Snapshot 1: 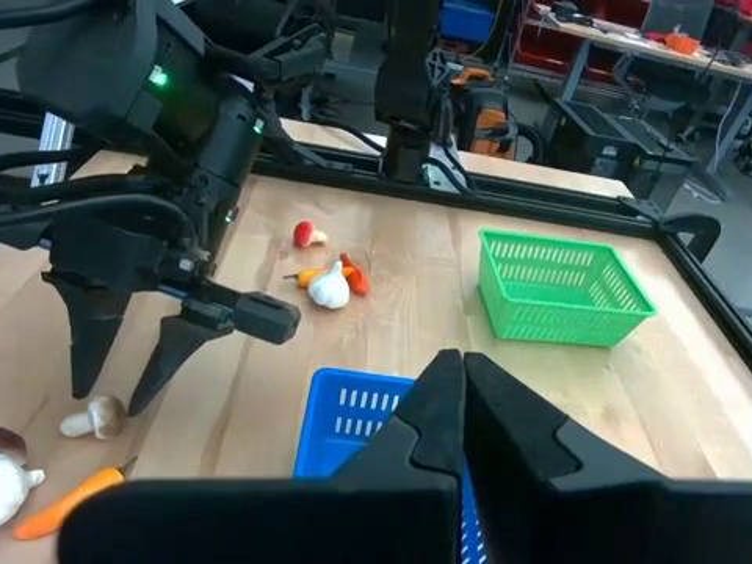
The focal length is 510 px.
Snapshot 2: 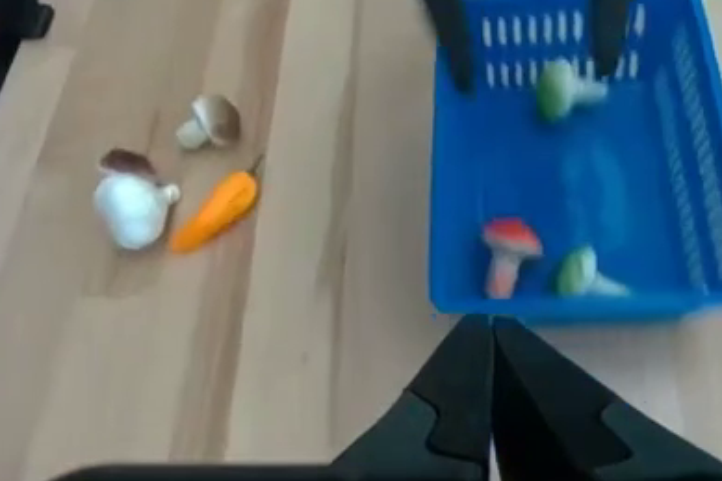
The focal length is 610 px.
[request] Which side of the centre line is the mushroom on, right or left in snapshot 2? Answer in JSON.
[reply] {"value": "right"}
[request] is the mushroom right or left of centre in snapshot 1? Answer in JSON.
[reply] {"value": "left"}
